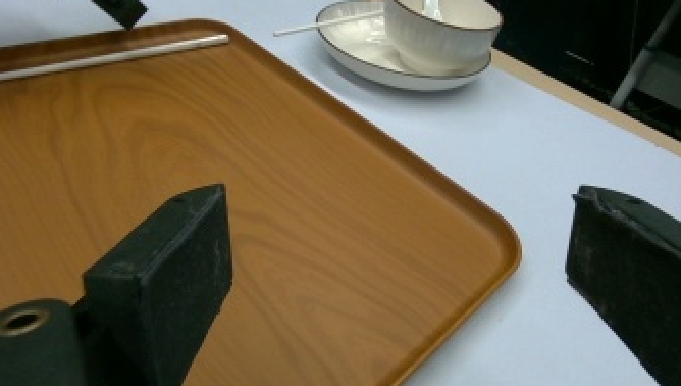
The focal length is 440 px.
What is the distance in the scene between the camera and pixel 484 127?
0.391m

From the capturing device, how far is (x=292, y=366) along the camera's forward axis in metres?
0.205

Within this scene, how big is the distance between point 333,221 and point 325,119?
0.113 metres

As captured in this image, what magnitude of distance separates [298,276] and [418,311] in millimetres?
67

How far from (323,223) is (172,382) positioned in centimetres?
20.1

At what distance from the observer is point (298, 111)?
361 millimetres

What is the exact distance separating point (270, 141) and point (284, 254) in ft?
0.346

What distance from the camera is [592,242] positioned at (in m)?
0.090

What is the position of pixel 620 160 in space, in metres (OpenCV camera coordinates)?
(0.251, -0.029, 0.382)

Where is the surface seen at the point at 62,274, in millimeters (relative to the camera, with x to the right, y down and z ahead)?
(-137, 40, 225)

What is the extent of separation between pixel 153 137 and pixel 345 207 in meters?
0.143

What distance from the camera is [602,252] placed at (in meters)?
0.087

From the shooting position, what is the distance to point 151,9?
471 millimetres

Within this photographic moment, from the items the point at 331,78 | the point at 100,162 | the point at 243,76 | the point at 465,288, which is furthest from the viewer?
the point at 331,78

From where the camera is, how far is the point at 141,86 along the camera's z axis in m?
0.358

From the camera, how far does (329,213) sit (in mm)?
281

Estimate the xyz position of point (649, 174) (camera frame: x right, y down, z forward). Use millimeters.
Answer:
(270, -16, 372)

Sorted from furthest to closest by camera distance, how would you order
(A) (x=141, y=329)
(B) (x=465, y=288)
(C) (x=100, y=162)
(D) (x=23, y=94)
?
(D) (x=23, y=94), (C) (x=100, y=162), (B) (x=465, y=288), (A) (x=141, y=329)

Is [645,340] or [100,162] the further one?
[100,162]

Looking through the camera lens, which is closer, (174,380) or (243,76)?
(174,380)

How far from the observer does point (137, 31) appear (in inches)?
15.95

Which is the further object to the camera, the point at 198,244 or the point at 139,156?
the point at 139,156

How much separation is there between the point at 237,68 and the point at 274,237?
20.3cm
